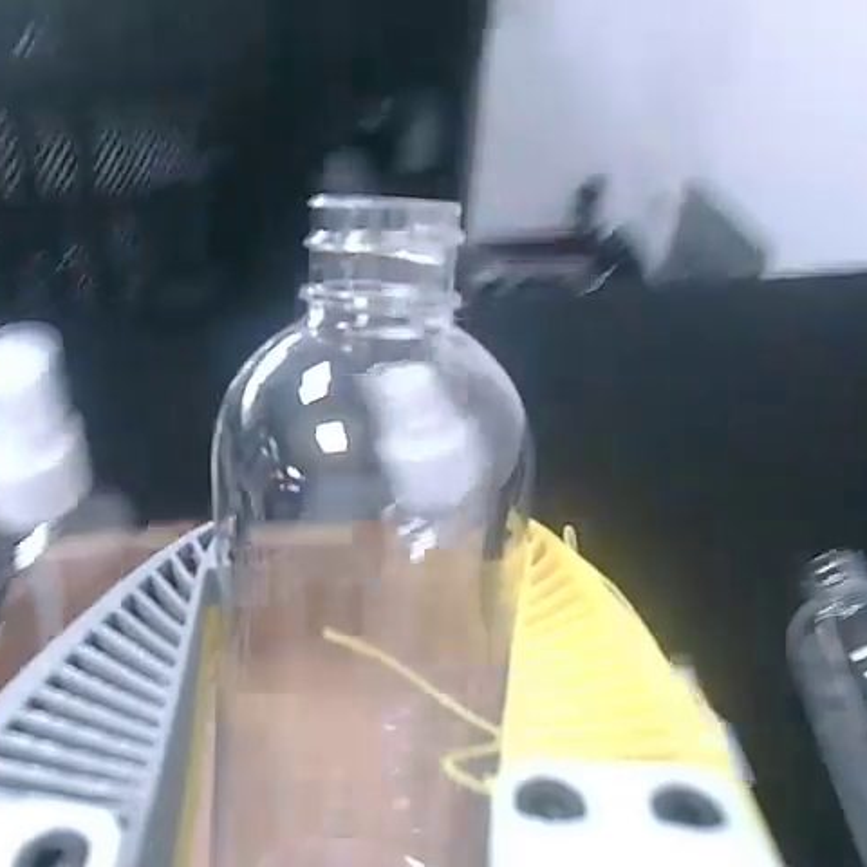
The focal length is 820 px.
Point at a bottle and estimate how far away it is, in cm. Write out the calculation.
Pixel: (371, 441)
Endpoints: (217, 531), (524, 531)
Apparent span = 524 - 217 = 307 px
Actual span: about 4.1 cm
Depth = focal length * actual span / apparent span = 820 * 4.1 / 307 = 11.0 cm
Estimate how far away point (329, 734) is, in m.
0.103
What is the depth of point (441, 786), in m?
0.103
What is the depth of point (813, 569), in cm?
33.5
